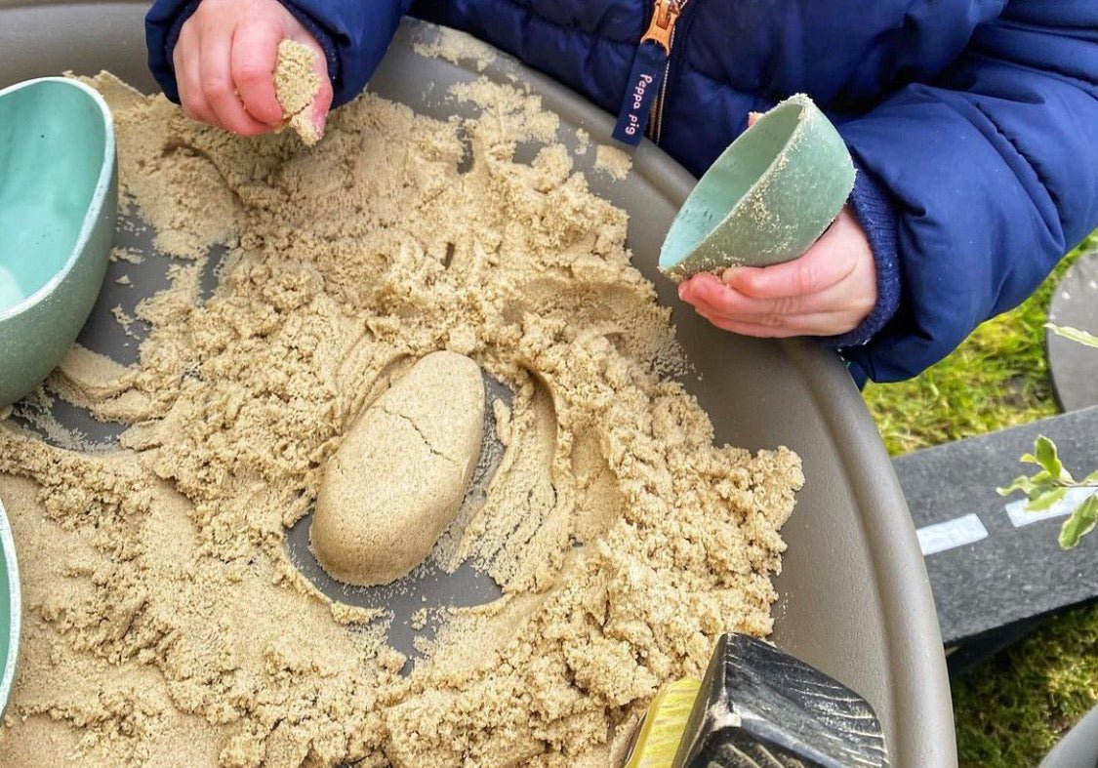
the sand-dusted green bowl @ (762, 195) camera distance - 0.554 metres.
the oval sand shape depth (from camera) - 0.634 metres.
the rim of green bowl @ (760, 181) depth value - 0.553 metres.
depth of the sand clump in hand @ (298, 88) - 0.643 metres.
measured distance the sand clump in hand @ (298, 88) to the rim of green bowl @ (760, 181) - 0.230 metres.
